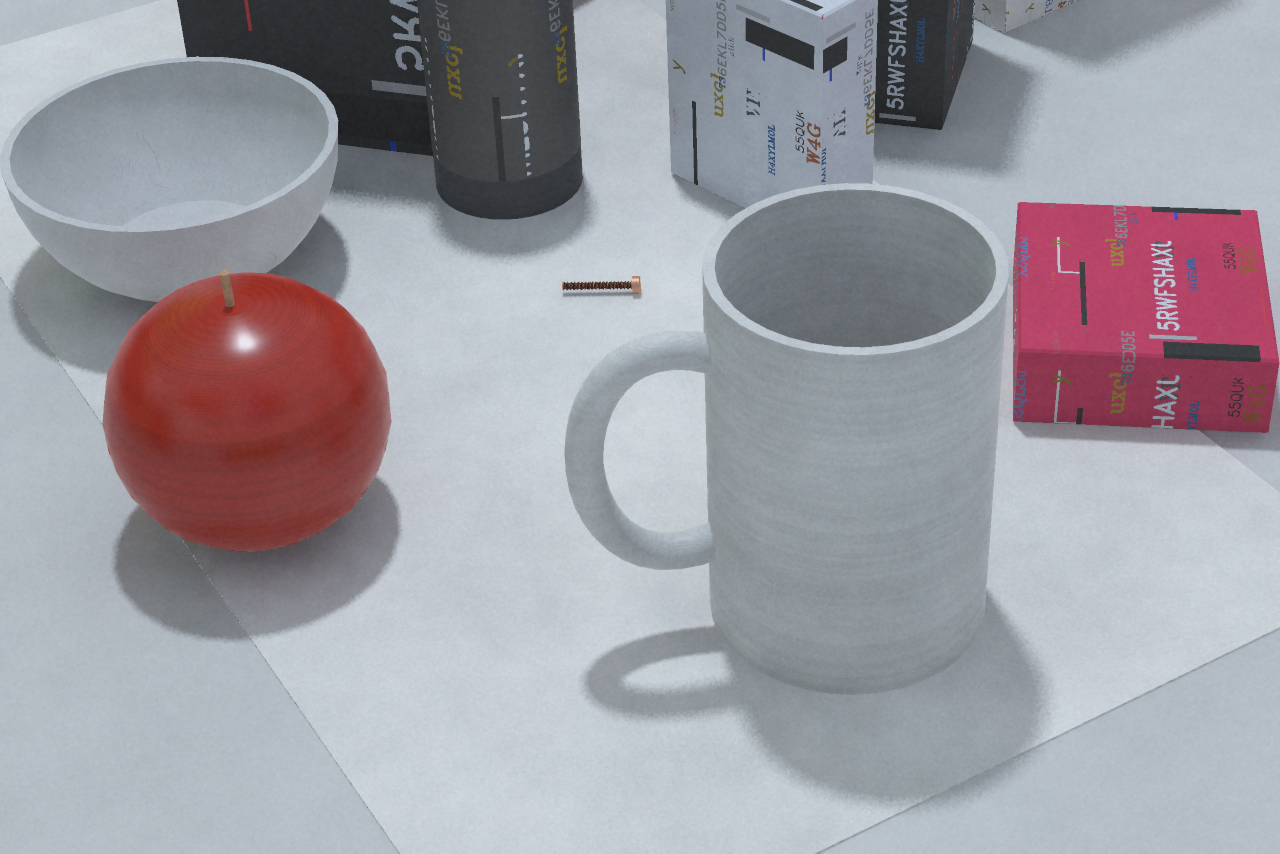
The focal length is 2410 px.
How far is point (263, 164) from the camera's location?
0.806 metres

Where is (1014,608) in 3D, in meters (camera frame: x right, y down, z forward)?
(0.100, 0.048, 0.643)

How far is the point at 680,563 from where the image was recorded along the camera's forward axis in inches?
24.59

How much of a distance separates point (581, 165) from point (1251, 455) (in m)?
0.251

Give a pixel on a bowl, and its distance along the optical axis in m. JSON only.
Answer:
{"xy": [173, 171], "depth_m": 0.810}

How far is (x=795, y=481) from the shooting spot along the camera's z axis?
58.1 centimetres

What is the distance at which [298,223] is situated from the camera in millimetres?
748

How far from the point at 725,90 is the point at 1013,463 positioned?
0.554 ft

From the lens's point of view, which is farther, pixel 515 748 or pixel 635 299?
pixel 635 299

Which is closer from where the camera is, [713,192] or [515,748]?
[515,748]

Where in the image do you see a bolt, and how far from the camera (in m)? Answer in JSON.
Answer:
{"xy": [606, 285], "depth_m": 0.764}

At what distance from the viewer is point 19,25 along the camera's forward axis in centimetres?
92.4

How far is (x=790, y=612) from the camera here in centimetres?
60.8

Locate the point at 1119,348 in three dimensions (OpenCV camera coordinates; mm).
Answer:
(137, -22, 689)

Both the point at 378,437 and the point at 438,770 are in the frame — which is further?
the point at 378,437

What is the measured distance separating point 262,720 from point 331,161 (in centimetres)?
20.8

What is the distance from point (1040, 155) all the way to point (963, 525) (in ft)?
0.851

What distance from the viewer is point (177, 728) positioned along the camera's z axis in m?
0.619

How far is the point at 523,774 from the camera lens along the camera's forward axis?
60.1 centimetres
